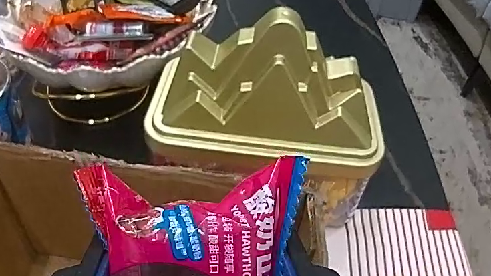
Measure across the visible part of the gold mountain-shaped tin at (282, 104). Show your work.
Physical span ≈ 19.5 cm
Opposite edges: (171, 60), (383, 145)
Span in pixels = √((383 - 171)² + (145 - 60)²) = 228 px
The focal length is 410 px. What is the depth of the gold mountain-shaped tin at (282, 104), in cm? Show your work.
Distance = focal length × physical span / span in pixels = 410 × 19.5 / 228 = 35.1 cm
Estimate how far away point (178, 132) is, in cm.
33.7
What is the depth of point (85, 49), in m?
0.442
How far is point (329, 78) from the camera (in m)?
0.327
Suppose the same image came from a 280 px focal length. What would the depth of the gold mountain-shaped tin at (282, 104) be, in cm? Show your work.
Distance = focal length × physical span / span in pixels = 280 × 19.5 / 228 = 23.9 cm
